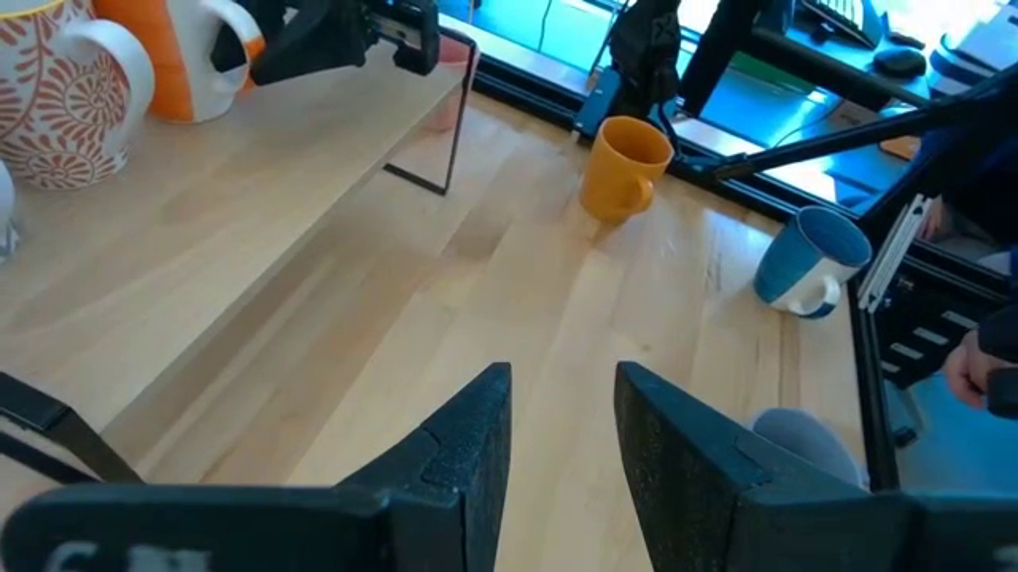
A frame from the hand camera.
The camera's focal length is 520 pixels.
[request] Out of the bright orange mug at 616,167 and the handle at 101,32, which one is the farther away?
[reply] The bright orange mug lies farther out.
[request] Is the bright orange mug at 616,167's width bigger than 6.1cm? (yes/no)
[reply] yes
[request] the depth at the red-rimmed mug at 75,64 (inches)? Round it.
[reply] It's roughly 10in from the lens.
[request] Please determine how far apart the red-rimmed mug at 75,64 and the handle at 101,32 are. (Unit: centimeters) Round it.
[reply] My estimate is 2cm.
